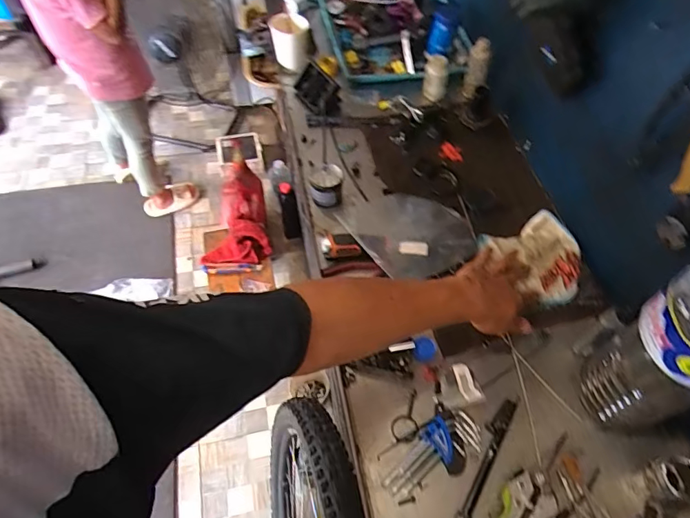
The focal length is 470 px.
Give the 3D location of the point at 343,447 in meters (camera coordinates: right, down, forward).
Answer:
(0.000, 0.319, 0.808)

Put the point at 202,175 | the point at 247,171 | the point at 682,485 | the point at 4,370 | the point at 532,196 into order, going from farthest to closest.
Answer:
the point at 202,175 → the point at 247,171 → the point at 532,196 → the point at 682,485 → the point at 4,370

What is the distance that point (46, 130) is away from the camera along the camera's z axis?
198.3cm

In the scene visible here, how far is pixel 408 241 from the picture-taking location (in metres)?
0.693

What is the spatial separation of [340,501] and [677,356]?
1.708ft

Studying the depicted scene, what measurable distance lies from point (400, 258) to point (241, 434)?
37.58 inches

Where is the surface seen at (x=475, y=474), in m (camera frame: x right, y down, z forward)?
(0.157, 0.256, 0.557)

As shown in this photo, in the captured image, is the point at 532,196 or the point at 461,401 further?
the point at 532,196

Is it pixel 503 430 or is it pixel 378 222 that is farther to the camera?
pixel 378 222

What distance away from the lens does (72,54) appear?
1.217 m

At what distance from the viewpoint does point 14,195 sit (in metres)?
1.777

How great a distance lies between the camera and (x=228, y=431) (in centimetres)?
140.1

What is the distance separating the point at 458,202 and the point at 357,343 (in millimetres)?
402

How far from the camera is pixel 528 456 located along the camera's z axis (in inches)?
22.28

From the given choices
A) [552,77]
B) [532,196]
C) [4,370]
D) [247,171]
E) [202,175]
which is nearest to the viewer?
[4,370]

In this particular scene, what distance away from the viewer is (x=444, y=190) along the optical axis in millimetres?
782

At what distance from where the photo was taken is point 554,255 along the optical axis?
70.2 cm

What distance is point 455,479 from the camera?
55.9cm

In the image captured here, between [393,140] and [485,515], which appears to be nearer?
[485,515]

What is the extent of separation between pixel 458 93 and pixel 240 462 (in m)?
1.127

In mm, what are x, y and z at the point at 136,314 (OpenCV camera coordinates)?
(-125, 33, 295)

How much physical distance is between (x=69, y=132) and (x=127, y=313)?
2021 millimetres

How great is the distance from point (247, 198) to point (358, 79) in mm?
731
